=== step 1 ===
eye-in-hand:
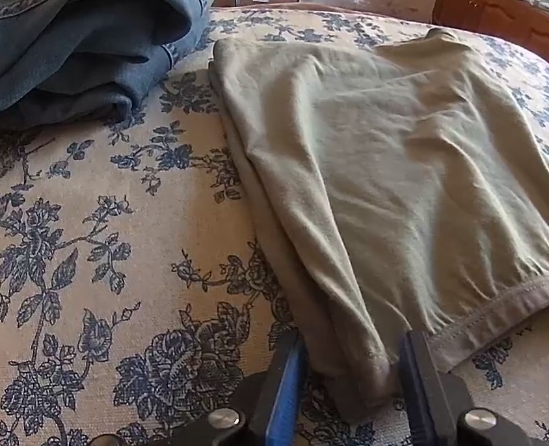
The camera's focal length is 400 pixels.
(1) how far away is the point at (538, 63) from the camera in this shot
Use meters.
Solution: ~0.432 meters
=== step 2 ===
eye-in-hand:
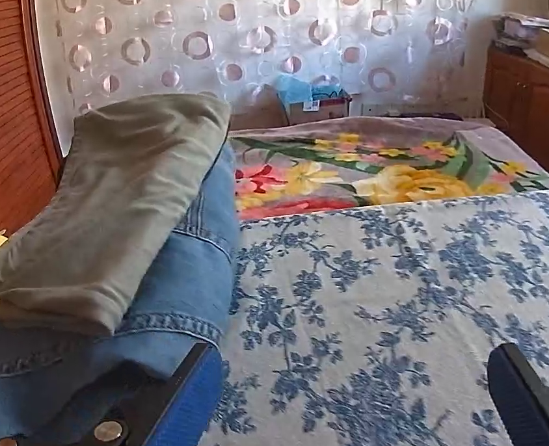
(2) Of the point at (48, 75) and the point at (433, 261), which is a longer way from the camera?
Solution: the point at (48, 75)
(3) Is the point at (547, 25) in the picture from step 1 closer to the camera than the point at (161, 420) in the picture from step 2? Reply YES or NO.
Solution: NO
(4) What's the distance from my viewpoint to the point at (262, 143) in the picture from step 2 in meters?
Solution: ~1.323 meters
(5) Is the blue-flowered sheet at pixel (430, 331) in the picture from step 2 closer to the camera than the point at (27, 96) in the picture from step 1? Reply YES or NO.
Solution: NO
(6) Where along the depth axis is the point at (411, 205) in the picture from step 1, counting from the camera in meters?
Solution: ~0.165 meters
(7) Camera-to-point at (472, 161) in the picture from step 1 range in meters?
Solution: ~0.183 meters
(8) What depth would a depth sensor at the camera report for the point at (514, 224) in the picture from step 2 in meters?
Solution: ~0.382 meters
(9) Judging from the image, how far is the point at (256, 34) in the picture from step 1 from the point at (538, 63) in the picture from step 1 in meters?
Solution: ~0.380 meters
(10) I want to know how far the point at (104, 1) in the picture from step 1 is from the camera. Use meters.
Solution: ~0.172 meters
